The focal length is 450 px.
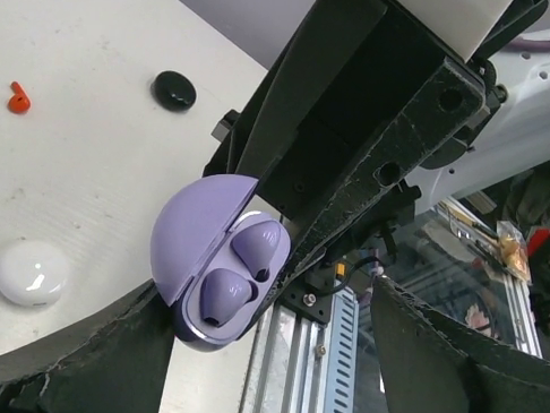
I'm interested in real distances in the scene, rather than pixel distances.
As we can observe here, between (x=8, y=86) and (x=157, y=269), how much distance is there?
362mm

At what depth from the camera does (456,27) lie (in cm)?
16.4

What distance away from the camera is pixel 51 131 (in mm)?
394

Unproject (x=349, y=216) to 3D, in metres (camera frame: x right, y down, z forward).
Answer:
(0.027, 0.004, 0.162)

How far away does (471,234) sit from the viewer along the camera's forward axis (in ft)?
2.750

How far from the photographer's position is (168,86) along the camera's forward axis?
1.621ft

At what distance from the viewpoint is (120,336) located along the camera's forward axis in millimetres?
95

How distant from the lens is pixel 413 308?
110 mm

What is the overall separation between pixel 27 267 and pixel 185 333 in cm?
23.2

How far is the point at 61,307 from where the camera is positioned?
32.1 centimetres

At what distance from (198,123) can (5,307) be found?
293mm

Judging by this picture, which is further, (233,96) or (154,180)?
(233,96)

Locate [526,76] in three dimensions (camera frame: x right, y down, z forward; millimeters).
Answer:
(173, -89, 309)

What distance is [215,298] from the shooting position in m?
0.119

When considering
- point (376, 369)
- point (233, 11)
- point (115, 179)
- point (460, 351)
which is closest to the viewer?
point (460, 351)

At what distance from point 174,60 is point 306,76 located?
438 mm

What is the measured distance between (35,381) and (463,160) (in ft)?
1.332

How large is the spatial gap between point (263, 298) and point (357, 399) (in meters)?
0.376

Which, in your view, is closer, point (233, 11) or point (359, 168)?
point (359, 168)

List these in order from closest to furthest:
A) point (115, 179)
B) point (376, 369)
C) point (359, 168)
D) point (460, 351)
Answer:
point (460, 351), point (359, 168), point (115, 179), point (376, 369)

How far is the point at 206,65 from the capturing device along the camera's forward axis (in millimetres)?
589

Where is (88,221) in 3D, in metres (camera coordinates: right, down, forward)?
(-0.157, 0.013, 0.371)
